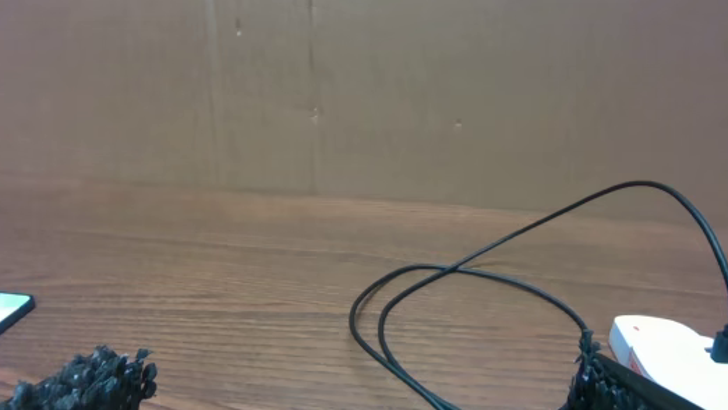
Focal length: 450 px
Give an estimate of the distance between the socket at pixel (696, 356) and the point at (138, 276). Answer in millimeters. Just the number. -> 473
How far does the socket at pixel (696, 356) lie from the point of view of this shot (millimeters)? Just the number. -> 282
How far is the point at (9, 124) located from the point at (427, 356) (millimeters)? Just the number. -> 731
Tell me the distance from the viewpoint to the point at (427, 356). Answer in millimeters. Just the number. -> 359
Camera distance of the point at (91, 62) (millimeters)? Just the number. -> 630
Quick one: the point at (25, 370) or the point at (434, 159), which is farther out from the camera? -> point at (434, 159)
What distance is the point at (228, 244) from the camera at (millimeters)? Just the number. -> 520
